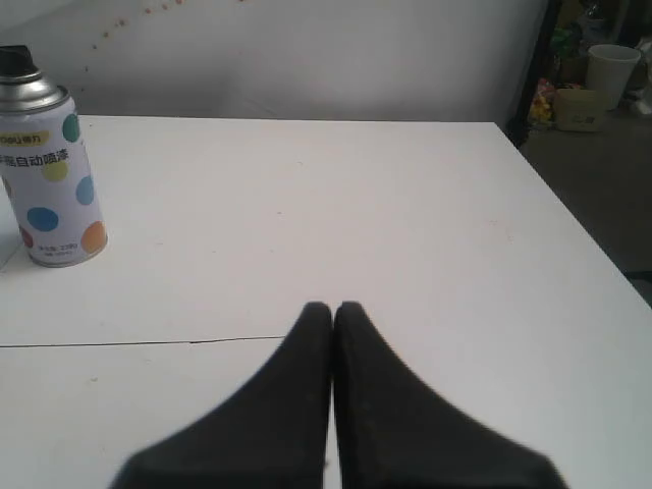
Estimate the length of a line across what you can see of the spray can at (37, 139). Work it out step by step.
Physical size ~ 16.6 cm
Endpoints: (14, 46), (68, 265)
Size in pixels = sqrt((68 - 14)**2 + (265 - 46)**2) = 226 px
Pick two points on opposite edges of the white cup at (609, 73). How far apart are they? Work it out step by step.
Physical size ~ 22.2 cm
Endpoints: (588, 63), (627, 82)
Size in pixels = sqrt((627 - 588)**2 + (82 - 63)**2) = 43 px
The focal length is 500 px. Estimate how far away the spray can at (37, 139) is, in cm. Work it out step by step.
Distance from the camera = focal length * physical size / size in pixels = 500 * 16.6 / 226 = 36.7 cm
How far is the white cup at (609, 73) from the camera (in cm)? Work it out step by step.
Distance from the camera = focal length * physical size / size in pixels = 500 * 22.2 / 43 = 258.1 cm
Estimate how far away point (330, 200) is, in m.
0.513
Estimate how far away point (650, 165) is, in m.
2.263
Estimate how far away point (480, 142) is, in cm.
65.0
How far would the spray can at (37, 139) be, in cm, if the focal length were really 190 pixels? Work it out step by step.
Distance from the camera = focal length * physical size / size in pixels = 190 * 16.6 / 226 = 14.0 cm
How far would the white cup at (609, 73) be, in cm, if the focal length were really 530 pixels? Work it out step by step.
Distance from the camera = focal length * physical size / size in pixels = 530 * 22.2 / 43 = 273.6 cm
